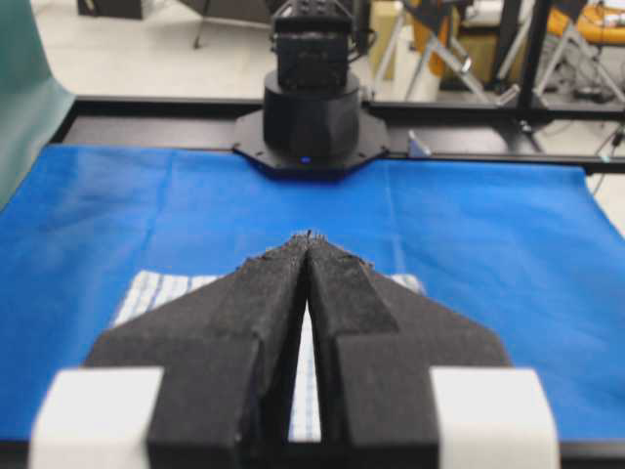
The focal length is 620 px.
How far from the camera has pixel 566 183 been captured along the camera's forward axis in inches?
30.51

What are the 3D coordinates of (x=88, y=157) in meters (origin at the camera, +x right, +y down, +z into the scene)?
(-0.274, -0.094, 0.799)

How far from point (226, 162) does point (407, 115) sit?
1.031 ft

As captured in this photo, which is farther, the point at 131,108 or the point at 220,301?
the point at 131,108

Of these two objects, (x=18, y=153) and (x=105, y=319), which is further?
(x=18, y=153)

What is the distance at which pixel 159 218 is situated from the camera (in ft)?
2.22

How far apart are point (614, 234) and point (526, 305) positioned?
184mm

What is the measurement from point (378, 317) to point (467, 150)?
80.3 centimetres

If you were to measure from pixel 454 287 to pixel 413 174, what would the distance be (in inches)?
9.33

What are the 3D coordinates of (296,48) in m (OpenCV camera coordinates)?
(-0.006, -0.213, 0.726)

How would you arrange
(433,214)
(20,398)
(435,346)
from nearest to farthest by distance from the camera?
(435,346)
(20,398)
(433,214)

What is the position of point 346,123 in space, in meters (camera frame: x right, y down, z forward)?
(0.056, -0.134, 0.777)

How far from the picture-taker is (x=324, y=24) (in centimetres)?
72.6

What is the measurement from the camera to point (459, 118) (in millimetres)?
953

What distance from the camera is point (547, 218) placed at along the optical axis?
69.9 centimetres

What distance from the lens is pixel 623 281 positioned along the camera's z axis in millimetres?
596

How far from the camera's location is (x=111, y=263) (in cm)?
60.3

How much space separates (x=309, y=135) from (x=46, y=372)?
0.42 meters

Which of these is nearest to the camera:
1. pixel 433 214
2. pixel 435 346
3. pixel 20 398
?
pixel 435 346

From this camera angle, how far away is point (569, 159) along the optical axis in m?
0.82

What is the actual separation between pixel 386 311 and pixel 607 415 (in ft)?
1.45

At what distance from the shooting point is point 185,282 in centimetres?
57.9

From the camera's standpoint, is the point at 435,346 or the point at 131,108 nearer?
the point at 435,346
